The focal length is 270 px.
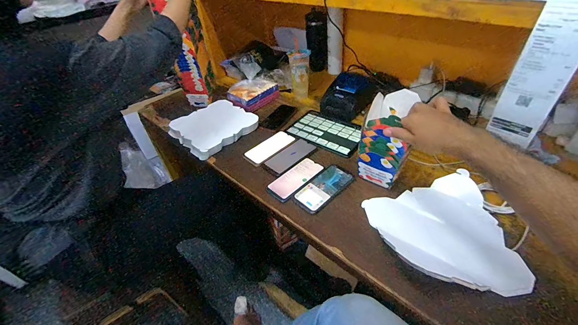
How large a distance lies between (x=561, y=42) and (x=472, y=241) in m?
0.380

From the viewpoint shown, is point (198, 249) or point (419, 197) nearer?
point (419, 197)

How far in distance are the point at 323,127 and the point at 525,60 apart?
0.525 metres

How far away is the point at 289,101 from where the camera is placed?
3.452ft

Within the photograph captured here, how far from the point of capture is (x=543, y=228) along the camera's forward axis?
36.8 centimetres

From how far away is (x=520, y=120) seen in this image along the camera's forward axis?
0.523 metres

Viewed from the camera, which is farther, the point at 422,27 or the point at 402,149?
the point at 422,27

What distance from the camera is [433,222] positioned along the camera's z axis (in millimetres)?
593

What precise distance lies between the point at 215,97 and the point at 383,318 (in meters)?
0.918

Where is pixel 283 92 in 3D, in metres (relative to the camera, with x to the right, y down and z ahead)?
(-0.022, -0.285, 1.089)

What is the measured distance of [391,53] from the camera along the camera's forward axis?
1050mm

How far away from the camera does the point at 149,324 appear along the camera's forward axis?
104.2cm

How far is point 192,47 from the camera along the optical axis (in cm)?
90.0

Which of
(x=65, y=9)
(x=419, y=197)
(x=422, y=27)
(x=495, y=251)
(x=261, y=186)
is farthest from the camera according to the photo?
(x=65, y=9)

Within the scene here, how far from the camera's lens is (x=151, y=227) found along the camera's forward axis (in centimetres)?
93.5

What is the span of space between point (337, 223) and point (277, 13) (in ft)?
3.389

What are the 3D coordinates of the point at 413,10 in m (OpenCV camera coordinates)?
(0.266, -0.327, 0.574)

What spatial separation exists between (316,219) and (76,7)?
4.747ft

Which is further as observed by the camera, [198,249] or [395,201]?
[198,249]

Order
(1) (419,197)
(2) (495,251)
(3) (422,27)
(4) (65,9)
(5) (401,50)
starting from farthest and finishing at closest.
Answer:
(4) (65,9), (5) (401,50), (3) (422,27), (1) (419,197), (2) (495,251)

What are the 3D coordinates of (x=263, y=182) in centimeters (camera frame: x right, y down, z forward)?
(-7.1, 5.4, 73.8)

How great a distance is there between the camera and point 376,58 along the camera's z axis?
1.100 m

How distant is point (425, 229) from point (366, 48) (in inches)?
31.29
